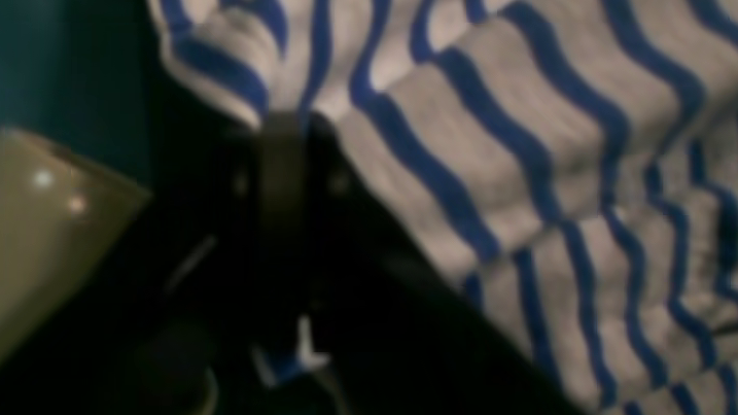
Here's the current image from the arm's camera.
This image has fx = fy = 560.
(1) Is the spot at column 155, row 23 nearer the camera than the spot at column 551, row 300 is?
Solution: Yes
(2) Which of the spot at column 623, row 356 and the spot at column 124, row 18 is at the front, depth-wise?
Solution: The spot at column 124, row 18
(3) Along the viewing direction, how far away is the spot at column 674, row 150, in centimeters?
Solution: 20.4 centimeters
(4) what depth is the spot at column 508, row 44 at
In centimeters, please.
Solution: 18.1 centimeters
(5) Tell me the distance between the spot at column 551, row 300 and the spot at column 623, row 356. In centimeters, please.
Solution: 3.6 centimeters
